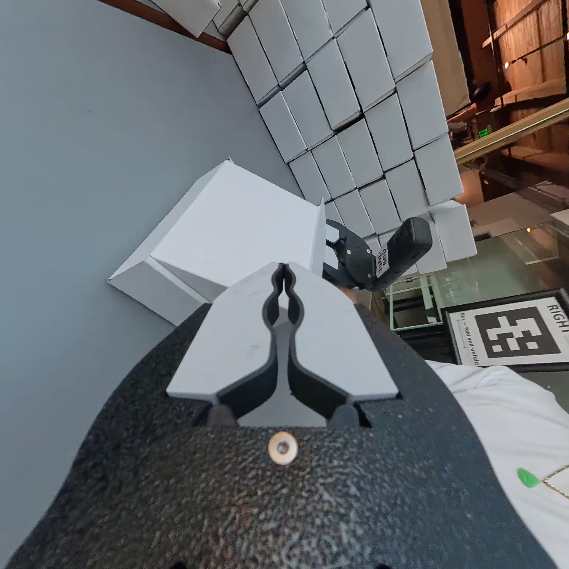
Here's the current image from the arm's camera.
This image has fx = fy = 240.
Where along the depth axis is point 513,98, counting from the camera in millimeters?
Approx. 4805mm
Quick sanity check: point 502,25 more than 9000mm out from the camera? Write 1 for yes and 0 for no.
0
distance camera point 84,78
In millimeters, please.
Approx. 198mm
How far is point 527,37 from where the picture was taken in millimeters?
Approx. 4090mm
What depth would a depth sensor at the camera report for point 345,33 in millimeters?
Approx. 359mm
Which one is closer to the lens, point 275,294 or point 12,115, in this image?
Point 275,294
Let me check the distance from point 513,98 to point 527,37. In millimeters, please.
Approx. 967mm
distance from point 275,294 to point 502,25 in millimeters?
Approx. 7531mm
